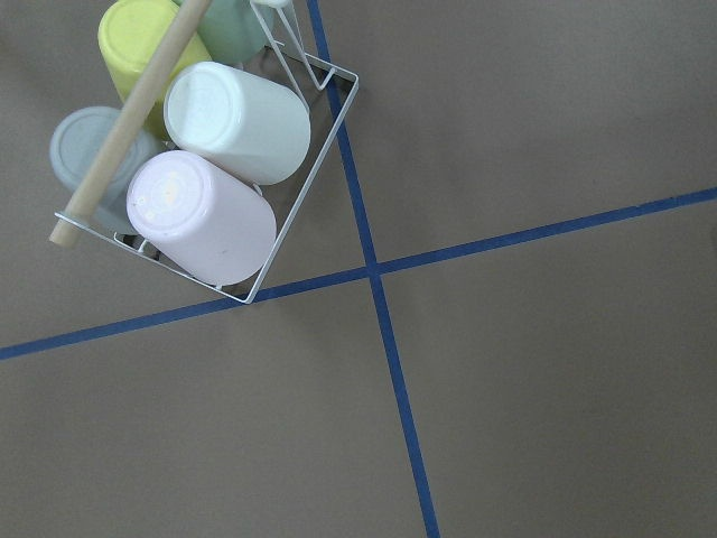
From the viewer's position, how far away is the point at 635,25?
472 mm

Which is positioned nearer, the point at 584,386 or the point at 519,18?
the point at 584,386

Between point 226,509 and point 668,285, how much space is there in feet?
1.343

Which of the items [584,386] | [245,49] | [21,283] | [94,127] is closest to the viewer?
[94,127]

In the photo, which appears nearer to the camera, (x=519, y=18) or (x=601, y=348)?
(x=601, y=348)

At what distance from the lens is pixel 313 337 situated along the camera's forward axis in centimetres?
44.3

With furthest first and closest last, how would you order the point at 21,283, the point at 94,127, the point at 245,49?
the point at 21,283, the point at 245,49, the point at 94,127

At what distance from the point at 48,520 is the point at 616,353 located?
490 mm

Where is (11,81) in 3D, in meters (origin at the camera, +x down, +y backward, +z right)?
(-0.182, -0.493, -0.331)

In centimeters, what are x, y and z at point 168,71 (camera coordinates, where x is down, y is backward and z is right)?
(-11.8, -30.7, -11.2)

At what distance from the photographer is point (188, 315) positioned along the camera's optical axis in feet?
1.478

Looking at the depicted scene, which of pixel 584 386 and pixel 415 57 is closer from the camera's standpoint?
pixel 584 386

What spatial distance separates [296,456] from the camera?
428 mm

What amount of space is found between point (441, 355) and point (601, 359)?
13.0cm

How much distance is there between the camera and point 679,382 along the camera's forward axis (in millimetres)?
423

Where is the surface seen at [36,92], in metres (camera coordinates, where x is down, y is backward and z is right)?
(-0.170, -0.490, -0.305)

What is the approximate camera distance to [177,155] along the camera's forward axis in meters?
0.301

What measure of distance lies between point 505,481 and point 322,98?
0.364 meters

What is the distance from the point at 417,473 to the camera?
42.2cm

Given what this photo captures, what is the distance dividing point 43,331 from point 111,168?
0.775 ft

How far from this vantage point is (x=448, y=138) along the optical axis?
46.4cm

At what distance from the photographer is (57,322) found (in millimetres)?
455

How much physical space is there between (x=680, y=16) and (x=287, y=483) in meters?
0.539
